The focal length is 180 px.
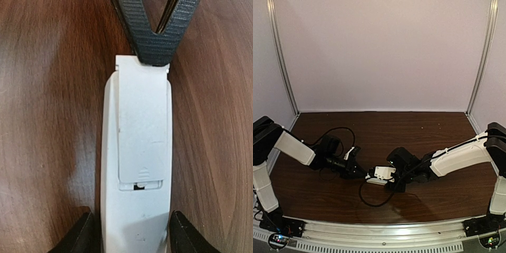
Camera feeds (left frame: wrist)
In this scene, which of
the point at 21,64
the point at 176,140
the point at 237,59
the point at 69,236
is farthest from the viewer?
the point at 237,59

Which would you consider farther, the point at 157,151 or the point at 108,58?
the point at 108,58

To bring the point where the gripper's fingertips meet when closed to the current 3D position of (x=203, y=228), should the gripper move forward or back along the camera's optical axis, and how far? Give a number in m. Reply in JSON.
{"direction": "forward", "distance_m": 0.023}

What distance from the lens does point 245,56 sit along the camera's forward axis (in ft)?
0.524

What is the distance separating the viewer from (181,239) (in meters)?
0.070

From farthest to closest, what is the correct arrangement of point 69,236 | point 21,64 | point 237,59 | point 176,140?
1. point 237,59
2. point 176,140
3. point 21,64
4. point 69,236

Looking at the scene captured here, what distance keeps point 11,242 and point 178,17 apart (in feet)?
0.497

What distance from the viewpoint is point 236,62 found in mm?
152

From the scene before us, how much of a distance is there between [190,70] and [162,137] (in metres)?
0.075

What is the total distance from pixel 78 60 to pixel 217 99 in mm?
112

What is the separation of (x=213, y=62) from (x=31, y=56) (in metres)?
0.145

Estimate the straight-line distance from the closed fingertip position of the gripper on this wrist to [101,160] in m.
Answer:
0.040

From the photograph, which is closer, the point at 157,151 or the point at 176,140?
the point at 157,151

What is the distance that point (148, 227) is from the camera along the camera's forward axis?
8.1 centimetres

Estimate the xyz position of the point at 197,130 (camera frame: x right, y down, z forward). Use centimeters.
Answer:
(5.2, 0.3, 12.4)

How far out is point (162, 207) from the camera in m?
0.085

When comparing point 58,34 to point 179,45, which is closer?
point 58,34

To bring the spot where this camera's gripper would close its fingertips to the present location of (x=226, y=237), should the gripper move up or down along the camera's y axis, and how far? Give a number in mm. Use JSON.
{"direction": "down", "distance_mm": 46}

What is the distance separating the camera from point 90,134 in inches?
3.99

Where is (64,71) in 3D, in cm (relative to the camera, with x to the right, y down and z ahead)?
(-3.8, -3.3, 10.2)

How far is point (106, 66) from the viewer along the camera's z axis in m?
0.110

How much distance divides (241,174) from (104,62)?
0.480 feet

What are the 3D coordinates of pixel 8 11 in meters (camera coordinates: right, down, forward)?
(-0.088, -0.085, 0.093)

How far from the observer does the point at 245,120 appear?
0.143m

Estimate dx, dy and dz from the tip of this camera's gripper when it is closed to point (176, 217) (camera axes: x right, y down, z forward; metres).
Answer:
(0.022, -0.007, -0.010)

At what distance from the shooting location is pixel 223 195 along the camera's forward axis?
12.5cm

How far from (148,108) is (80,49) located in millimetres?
62
